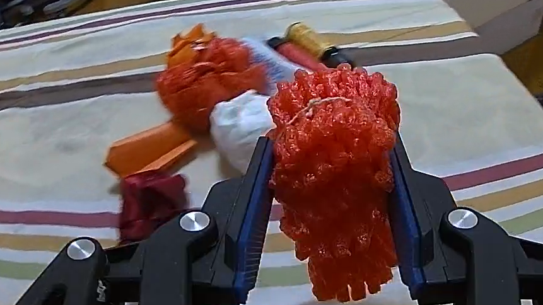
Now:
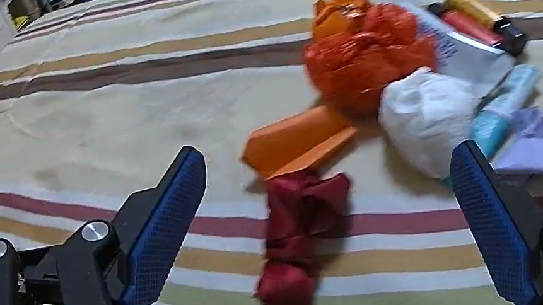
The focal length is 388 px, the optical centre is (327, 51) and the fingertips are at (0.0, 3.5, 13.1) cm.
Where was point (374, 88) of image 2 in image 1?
[208, 107]
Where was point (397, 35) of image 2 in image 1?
[231, 64]
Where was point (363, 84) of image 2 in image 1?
[200, 104]
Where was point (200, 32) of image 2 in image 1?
[83, 63]
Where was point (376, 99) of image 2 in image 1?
[208, 116]
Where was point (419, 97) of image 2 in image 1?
[237, 113]
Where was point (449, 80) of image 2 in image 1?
[266, 99]
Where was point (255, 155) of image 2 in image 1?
[114, 161]
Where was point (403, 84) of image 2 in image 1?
[230, 103]
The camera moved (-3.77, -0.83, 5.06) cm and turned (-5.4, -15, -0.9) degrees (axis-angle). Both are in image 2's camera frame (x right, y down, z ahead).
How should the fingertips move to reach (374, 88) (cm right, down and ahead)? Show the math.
Match in image 1: (208, 107)
Lens distortion: too large to triangulate
Estimated depth ≈ 21.5 cm
Right of the camera = (x − centre x) × depth / focal length = (374 − 327) × 21.5 / 388 = 2.6 cm
Down from the camera = (y − centre y) × depth / focal length = (88 − 51) × 21.5 / 388 = 2.1 cm
From the fingertips = (right, down, depth) − fingertips = (2.6, 2.1, 21.5) − (0.0, 3.5, 13.1) = (2.6, -1.4, 8.4) cm
Between the fingers? no
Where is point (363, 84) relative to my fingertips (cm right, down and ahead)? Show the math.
Match in image 1: (200, 104)
Lens distortion: too large to triangulate
Estimated depth ≈ 21.4 cm
Right of the camera = (x − centre x) × depth / focal length = (363 − 327) × 21.4 / 388 = 2.0 cm
Down from the camera = (y − centre y) × depth / focal length = (84 − 51) × 21.4 / 388 = 1.8 cm
From the fingertips = (right, down, depth) − fingertips = (2.0, 1.8, 21.4) − (0.0, 3.5, 13.1) = (2.0, -1.7, 8.3) cm
Between the fingers? no
